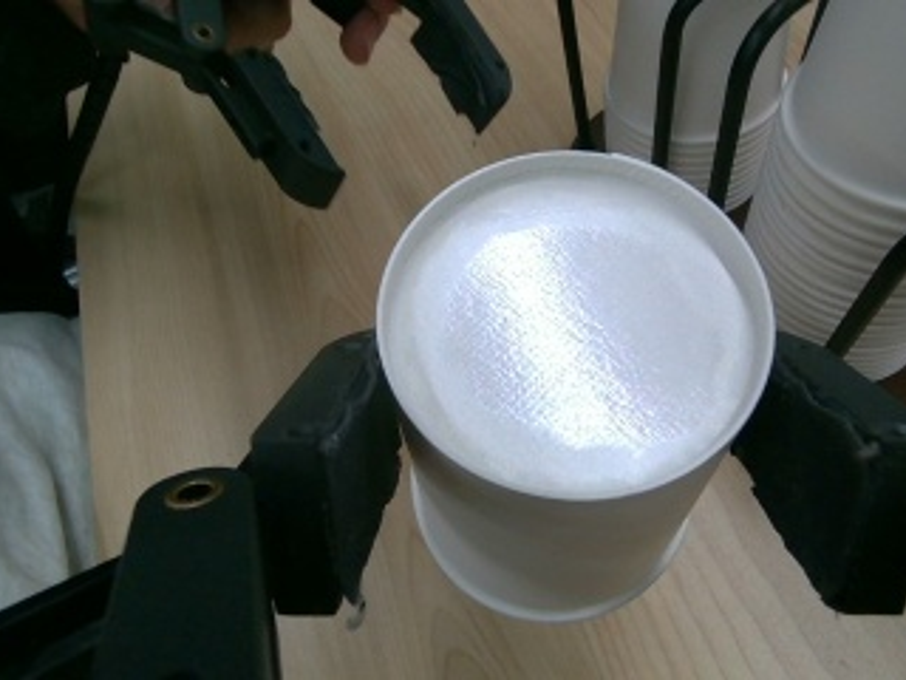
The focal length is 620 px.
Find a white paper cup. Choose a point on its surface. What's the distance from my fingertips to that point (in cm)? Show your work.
Where the fingertips would meet: at (565, 375), depth ≈ 11.2 cm
White paper cup: at (573, 310), depth ≈ 8.9 cm
Ahead = object depth - fingertip depth = 8.9 - 11.2 = -2.3 cm
Right of the fingertips ≈ -0.1 cm
Down from the fingertips ≈ -1.1 cm
Total distance = √(ahead² + right² + down²) = √((-2.3)² + (-0.1)² + (-1.1)²) = 2.6 cm
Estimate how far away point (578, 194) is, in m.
0.10
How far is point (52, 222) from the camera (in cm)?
36.3
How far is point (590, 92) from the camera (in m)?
0.36
